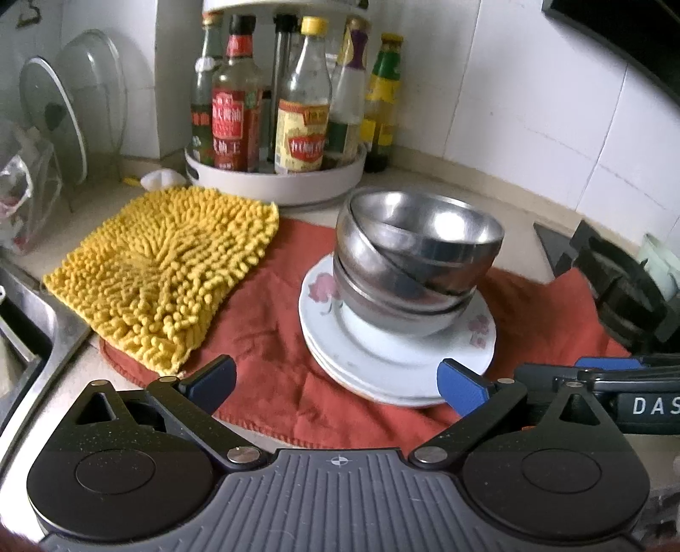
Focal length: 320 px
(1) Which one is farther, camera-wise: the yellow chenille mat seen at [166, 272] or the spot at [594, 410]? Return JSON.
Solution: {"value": "yellow chenille mat seen at [166, 272]"}
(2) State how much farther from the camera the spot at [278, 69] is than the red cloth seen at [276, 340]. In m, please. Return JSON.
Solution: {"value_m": 0.135}
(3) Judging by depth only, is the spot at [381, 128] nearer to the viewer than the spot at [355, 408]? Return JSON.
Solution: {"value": false}
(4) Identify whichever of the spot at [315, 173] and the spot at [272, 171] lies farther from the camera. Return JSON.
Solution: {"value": "spot at [272, 171]"}
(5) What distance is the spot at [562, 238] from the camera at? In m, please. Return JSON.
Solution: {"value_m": 0.495}
